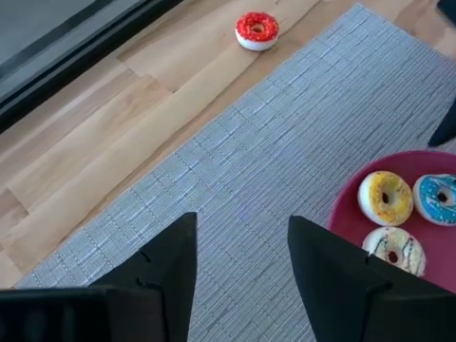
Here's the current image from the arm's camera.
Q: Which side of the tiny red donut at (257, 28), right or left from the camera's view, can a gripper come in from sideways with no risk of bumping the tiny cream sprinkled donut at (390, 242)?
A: Left
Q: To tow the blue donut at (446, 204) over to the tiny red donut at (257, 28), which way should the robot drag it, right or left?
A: Left
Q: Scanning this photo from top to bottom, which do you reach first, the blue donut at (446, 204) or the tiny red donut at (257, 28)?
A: The tiny red donut
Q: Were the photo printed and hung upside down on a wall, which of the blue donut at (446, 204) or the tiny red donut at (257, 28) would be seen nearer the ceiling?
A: The blue donut
